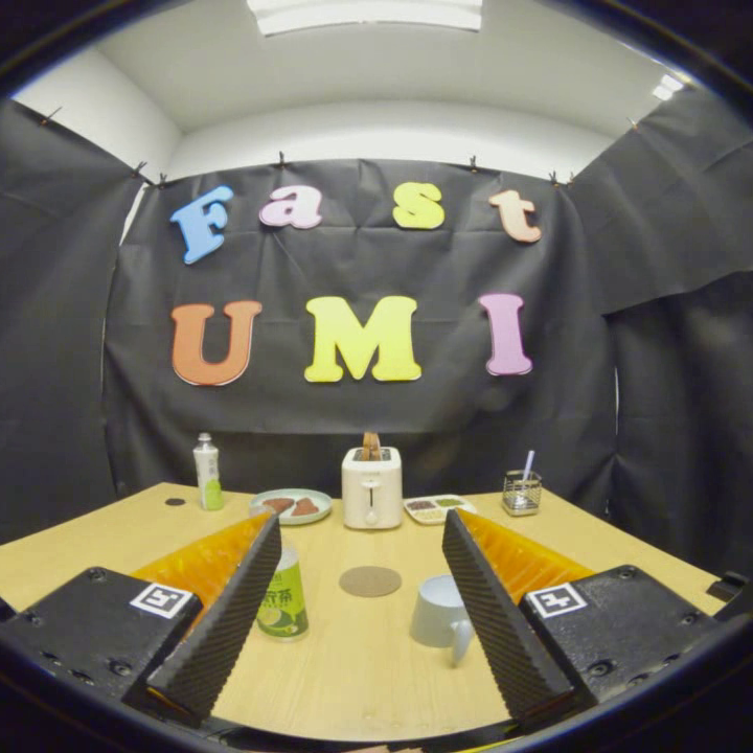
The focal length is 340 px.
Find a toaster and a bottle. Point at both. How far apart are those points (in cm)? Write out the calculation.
Toaster: pixel (372, 487), depth ≈ 62.6 cm
Bottle: pixel (282, 598), depth ≈ 26.0 cm
Offset across the image ≈ 9.5 cm
Depth offset = 62.6 - 26.0 = 36.6 cm
Distance = sqrt(offset across the image^2 + depth offset^2) = sqrt(9.5^2 + 36.6^2) = 37.8 cm
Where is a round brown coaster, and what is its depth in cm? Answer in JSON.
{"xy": [370, 582], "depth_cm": 41.4}
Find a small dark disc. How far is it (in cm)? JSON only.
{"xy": [175, 502], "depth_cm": 69.2}
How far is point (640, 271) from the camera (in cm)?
74.8
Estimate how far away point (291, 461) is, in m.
0.913
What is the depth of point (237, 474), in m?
0.900
